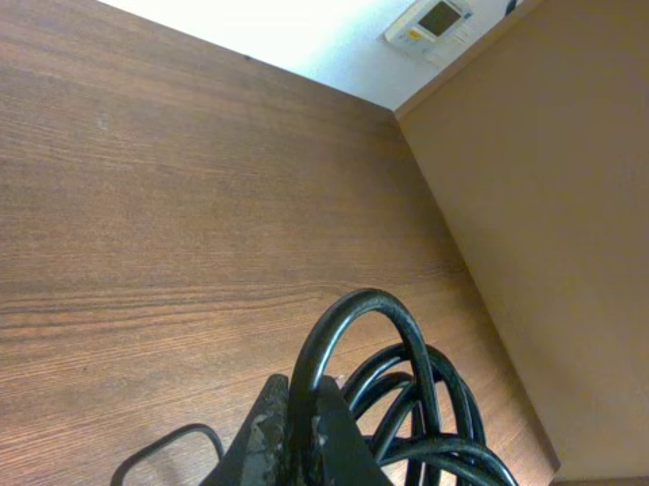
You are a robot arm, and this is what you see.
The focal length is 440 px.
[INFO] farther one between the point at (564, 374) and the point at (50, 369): the point at (564, 374)
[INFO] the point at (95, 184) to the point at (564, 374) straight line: 33in
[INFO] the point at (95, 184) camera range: 16in
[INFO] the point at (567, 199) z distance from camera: 32in
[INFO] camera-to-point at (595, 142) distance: 31in
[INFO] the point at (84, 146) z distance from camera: 17in
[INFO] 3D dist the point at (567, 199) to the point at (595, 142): 4in
